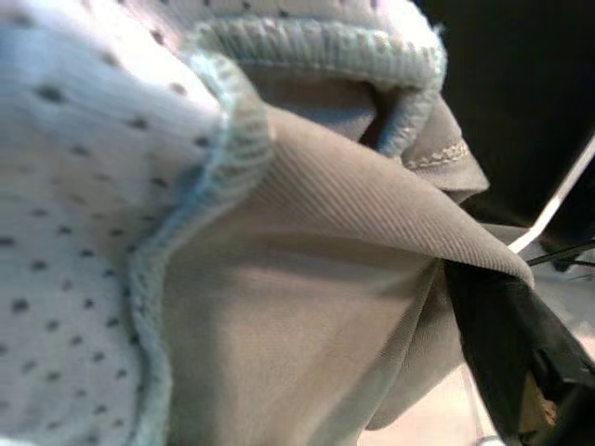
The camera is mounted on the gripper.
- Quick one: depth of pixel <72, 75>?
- It's 10.1 centimetres away.
